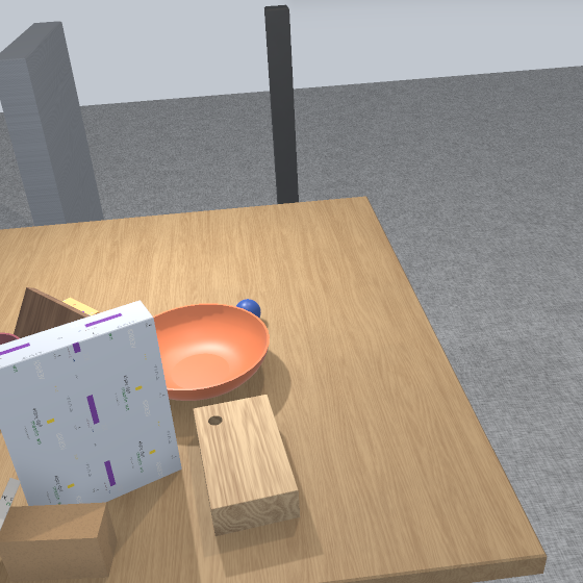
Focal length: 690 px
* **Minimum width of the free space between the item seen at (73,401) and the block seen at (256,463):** 2.4 cm
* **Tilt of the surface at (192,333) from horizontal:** 39°
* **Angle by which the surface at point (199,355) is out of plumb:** 88°
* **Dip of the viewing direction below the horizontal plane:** 32°
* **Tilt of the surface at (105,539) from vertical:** 0°
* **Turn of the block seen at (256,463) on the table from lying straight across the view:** 76°
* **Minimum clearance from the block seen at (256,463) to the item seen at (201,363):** 2.2 cm
